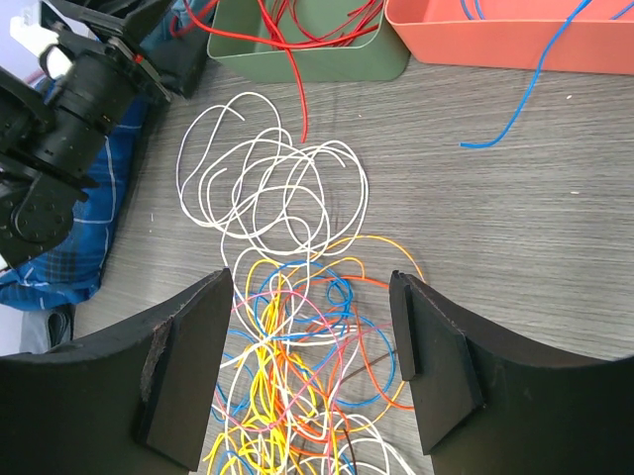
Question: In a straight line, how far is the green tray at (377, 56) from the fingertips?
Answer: approx 21.1 centimetres

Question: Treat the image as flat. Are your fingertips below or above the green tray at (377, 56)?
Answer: The fingertips appear below the green tray at (377, 56) in the image.

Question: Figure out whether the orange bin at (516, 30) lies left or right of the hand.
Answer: right

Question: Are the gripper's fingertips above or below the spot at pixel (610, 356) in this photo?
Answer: In the photo, the gripper's fingertips are above the spot at pixel (610, 356).

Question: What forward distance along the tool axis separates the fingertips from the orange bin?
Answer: 15.5 centimetres along the approach axis.

